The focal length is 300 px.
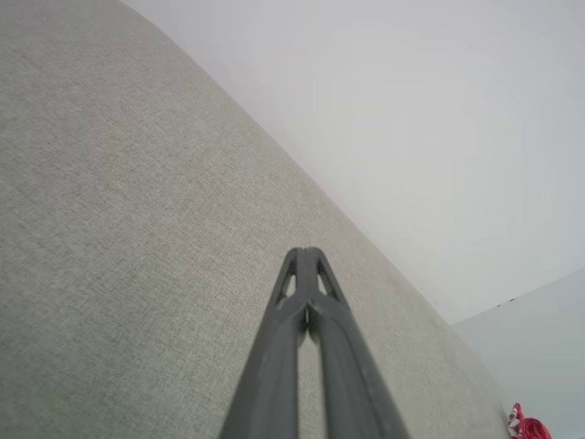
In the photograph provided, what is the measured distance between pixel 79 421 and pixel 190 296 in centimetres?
8.0

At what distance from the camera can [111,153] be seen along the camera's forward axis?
0.218m

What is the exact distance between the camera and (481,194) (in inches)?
24.28

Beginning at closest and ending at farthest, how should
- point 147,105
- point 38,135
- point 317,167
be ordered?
point 38,135 → point 147,105 → point 317,167

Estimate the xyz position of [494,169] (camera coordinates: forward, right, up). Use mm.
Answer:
(583, 408, 101)

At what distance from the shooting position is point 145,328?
173mm

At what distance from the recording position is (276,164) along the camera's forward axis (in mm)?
394

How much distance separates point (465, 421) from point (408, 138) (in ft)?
1.524

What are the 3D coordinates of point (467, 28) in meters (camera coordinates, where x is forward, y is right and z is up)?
(0.453, 0.280, 0.308)

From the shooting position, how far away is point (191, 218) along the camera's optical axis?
234 mm

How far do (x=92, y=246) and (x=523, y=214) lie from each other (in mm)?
766

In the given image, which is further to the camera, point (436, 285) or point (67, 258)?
point (436, 285)

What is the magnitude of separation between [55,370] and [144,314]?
0.046m

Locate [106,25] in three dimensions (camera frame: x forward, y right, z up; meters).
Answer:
(0.319, -0.201, 0.209)

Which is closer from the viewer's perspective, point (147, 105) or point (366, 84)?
point (147, 105)

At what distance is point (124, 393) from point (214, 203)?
148 mm

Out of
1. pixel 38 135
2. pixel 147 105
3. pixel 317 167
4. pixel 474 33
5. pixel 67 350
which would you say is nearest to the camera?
pixel 67 350

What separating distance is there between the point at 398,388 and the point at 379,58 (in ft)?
1.632

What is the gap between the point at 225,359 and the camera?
0.640 feet

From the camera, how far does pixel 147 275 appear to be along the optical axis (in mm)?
188

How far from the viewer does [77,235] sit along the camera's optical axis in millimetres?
173

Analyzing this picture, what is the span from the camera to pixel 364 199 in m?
0.668

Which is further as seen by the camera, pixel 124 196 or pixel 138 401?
pixel 124 196
